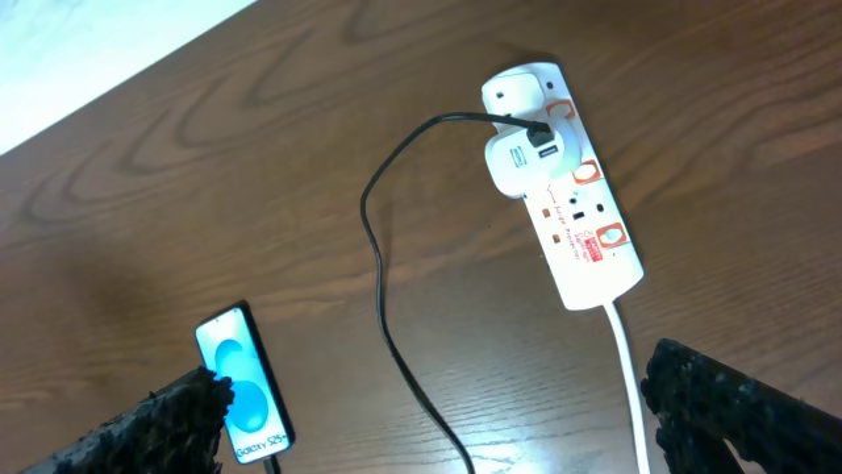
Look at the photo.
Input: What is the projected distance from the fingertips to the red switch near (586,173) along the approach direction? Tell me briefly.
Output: 260 millimetres in the pointing direction.
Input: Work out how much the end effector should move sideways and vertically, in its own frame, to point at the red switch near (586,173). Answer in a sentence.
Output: You'd move 134 millimetres to the right and 25 millimetres down.
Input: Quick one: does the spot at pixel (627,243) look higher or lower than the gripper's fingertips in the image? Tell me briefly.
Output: In the image, the spot at pixel (627,243) appears higher than the gripper's fingertips.
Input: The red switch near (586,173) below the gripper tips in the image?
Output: No.
